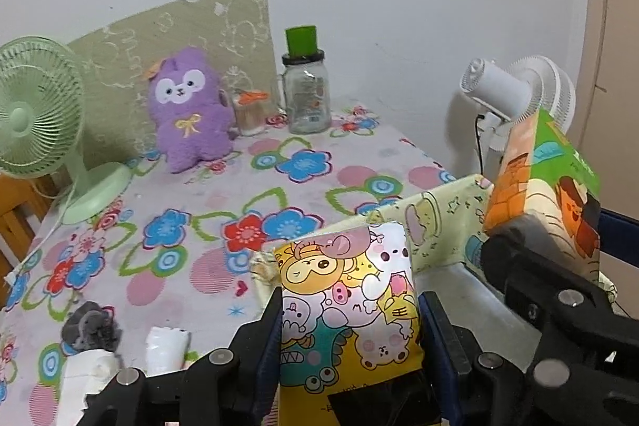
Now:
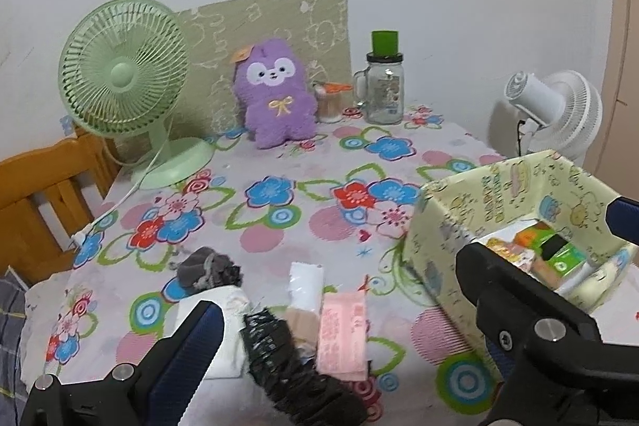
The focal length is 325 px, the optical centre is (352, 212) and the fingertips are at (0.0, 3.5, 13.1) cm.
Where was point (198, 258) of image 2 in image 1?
[77, 317]
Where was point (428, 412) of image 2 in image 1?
out of view
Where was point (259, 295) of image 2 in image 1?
[132, 356]
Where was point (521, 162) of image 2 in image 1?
[423, 201]
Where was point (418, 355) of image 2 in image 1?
out of view
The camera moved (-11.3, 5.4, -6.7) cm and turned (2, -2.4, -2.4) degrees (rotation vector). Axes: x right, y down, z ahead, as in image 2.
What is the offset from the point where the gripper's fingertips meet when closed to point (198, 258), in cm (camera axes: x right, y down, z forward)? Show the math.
In image 1: (77, 317)
Lens distortion: too large to triangulate
Depth by eye ~ 29.6 cm
Right of the camera ~ -15.4 cm
Down from the camera ~ 4.6 cm
From the fingertips = (right, down, depth) - fingertips = (-15.4, 4.6, 29.6) - (0.0, 3.5, 13.1) = (-15.4, 1.1, 16.5) cm
Is that point where the fingertips would close? no
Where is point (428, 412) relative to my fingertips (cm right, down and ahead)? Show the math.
In image 1: out of view, so can't triangulate
Depth by eye ~ 20.4 cm
Right of the camera ~ 5.7 cm
Down from the camera ~ 14.9 cm
From the fingertips = (right, down, depth) - fingertips = (5.7, 14.9, 20.4) - (0.0, 3.5, 13.1) = (5.7, 11.4, 7.3) cm
Is that point where the fingertips would close? no
